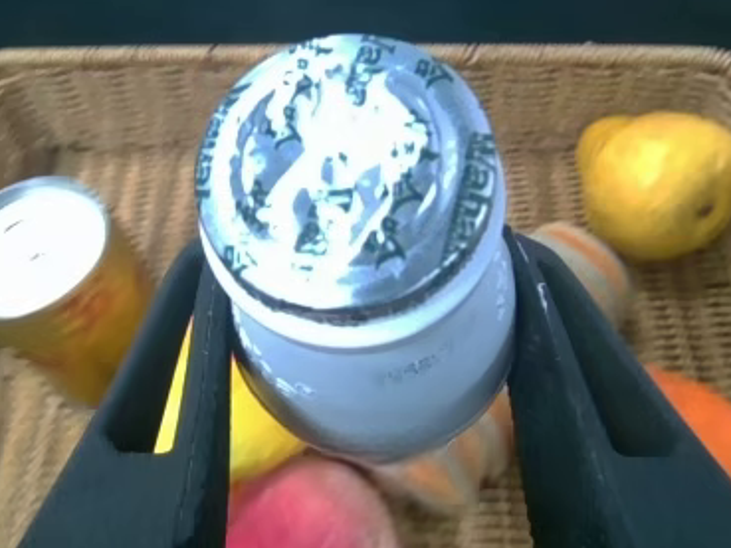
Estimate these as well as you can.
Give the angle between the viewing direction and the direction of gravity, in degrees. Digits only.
57

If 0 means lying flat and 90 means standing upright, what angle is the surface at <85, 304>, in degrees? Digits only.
80

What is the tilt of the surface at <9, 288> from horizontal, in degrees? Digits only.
26

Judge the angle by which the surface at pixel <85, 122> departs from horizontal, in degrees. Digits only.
72

